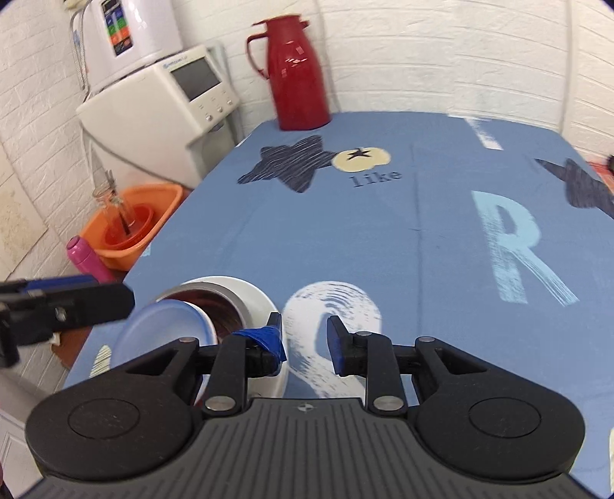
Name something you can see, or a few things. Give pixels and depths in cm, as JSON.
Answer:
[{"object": "plate", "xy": [265, 303], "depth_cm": 24.9}]

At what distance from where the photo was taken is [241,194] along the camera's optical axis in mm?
485

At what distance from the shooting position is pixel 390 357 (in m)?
0.080

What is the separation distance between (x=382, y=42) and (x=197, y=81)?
473 mm

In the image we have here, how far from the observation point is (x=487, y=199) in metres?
0.366

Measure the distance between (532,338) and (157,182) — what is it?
0.902 m

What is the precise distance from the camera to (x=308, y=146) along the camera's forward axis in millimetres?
581

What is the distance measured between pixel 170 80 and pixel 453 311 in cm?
69.9

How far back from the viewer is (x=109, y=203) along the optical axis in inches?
24.86

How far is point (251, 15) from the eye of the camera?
55.5 centimetres

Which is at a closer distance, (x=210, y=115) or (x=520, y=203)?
(x=520, y=203)

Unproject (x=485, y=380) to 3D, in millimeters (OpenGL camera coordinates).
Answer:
(47, -34, -59)

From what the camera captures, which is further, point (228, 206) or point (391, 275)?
point (228, 206)

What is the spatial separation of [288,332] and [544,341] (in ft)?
0.889

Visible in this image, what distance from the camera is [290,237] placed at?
0.381 meters

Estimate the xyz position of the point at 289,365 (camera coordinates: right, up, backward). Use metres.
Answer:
(-0.017, -0.109, -0.255)

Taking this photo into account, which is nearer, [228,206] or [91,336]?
[91,336]

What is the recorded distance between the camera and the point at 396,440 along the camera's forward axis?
0.044 m
